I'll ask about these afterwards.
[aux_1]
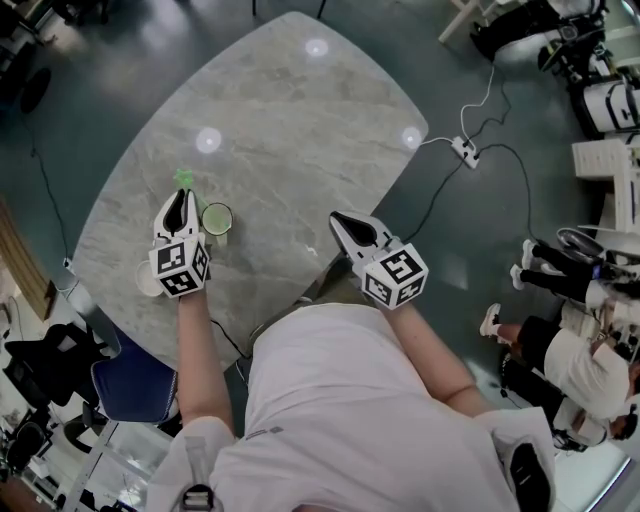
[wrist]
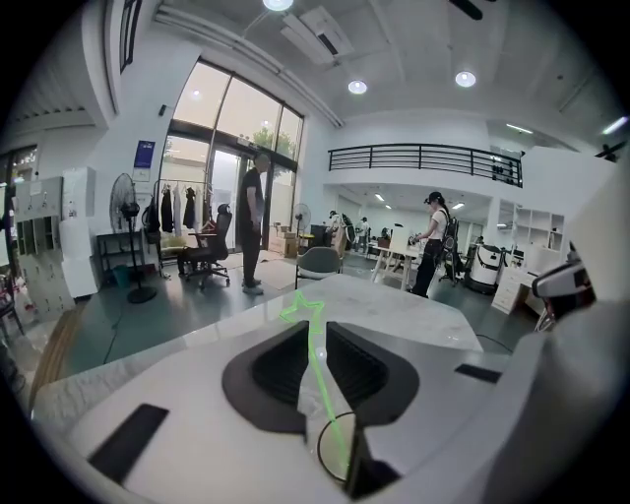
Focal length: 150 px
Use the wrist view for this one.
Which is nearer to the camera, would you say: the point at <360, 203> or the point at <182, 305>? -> The point at <182, 305>.
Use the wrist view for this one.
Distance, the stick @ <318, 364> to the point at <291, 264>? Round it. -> Around 2.9 m.
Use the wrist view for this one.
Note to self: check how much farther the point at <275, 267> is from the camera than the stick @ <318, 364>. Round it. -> Around 2.6 m.
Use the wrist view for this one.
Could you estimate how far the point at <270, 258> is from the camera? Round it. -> Around 3.4 m.
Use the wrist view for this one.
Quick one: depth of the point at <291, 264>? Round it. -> Around 3.2 m.
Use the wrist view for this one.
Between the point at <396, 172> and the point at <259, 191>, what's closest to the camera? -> The point at <259, 191>.
